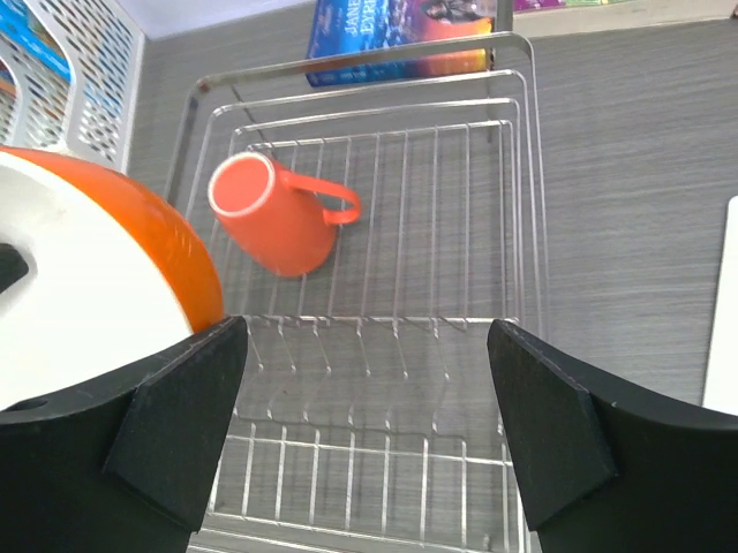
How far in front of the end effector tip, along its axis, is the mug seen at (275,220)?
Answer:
17.5 centimetres
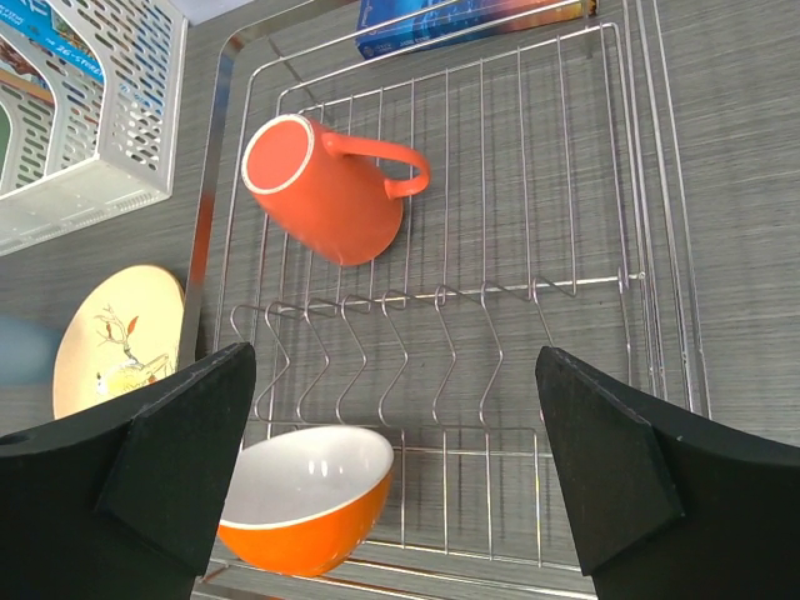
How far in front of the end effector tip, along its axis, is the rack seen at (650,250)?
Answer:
15.1 centimetres
